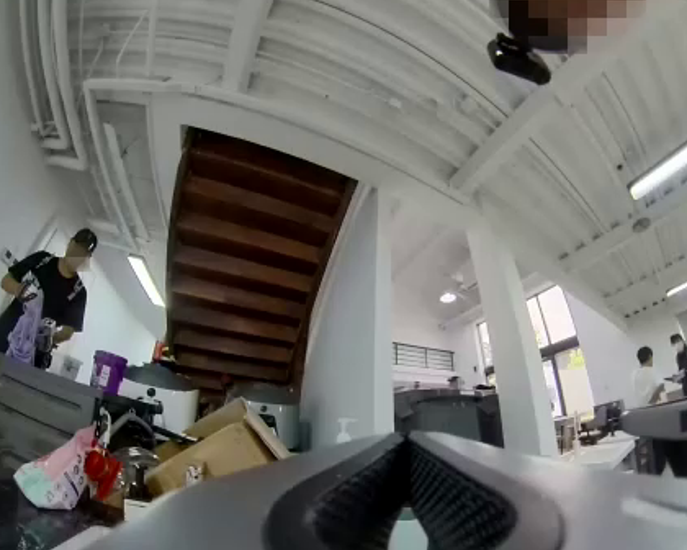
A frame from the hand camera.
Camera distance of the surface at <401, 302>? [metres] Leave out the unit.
6.9

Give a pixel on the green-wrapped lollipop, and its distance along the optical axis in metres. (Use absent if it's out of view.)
absent

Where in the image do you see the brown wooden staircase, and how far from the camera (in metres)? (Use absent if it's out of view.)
<254, 251>, 1.9 meters

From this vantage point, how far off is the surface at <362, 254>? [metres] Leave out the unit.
1.6

